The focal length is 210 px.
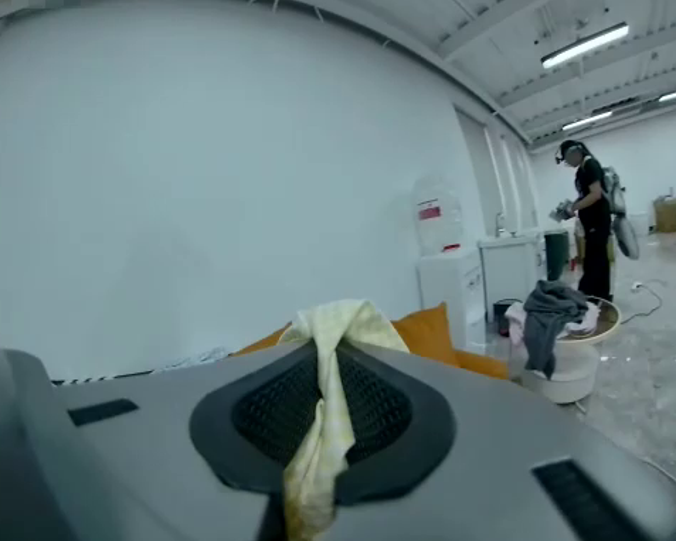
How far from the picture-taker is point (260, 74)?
77.7 centimetres

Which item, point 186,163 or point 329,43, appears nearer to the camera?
point 186,163

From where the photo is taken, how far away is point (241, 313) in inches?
31.02

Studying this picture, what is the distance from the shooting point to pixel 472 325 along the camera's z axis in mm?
1125

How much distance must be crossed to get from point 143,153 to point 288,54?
0.979m

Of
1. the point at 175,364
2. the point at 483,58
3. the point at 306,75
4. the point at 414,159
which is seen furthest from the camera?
the point at 483,58

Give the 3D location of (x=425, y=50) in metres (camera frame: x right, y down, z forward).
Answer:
(0.868, -2.031, 1.302)

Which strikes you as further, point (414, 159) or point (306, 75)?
point (414, 159)

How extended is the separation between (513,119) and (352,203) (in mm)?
4353

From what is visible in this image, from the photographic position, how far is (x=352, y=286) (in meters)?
1.049

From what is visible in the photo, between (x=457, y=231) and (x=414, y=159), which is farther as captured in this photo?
(x=414, y=159)

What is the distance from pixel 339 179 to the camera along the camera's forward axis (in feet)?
3.323

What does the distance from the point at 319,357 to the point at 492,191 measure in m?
3.344

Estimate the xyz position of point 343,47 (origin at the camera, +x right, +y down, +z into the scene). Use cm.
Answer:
(5.5, -158.1, 104.1)

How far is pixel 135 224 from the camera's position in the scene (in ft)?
1.901

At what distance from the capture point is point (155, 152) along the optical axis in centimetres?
59.0

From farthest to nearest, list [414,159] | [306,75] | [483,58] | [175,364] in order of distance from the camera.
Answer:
[483,58] > [414,159] > [306,75] > [175,364]

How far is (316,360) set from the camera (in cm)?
10.4

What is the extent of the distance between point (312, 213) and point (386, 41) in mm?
1790

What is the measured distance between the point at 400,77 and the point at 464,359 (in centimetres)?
203.4

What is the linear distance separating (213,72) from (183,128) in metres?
0.356

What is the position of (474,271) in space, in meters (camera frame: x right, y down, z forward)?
(0.780, 0.023, 1.127)

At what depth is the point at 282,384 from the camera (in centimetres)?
7.7
